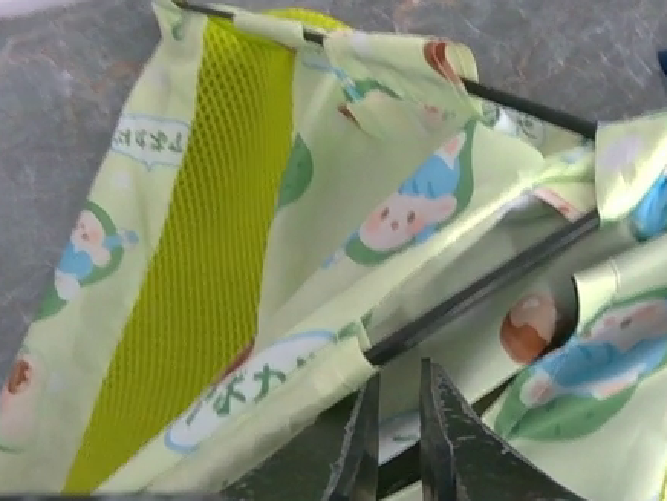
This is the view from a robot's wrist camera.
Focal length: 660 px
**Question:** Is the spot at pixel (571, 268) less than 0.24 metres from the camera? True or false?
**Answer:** True.

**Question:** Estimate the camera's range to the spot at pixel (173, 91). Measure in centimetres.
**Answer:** Somewhere near 33.0 centimetres.

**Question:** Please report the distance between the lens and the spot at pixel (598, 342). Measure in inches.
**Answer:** 5.3 inches or so.

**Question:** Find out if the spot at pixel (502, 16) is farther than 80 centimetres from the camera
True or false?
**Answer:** False.

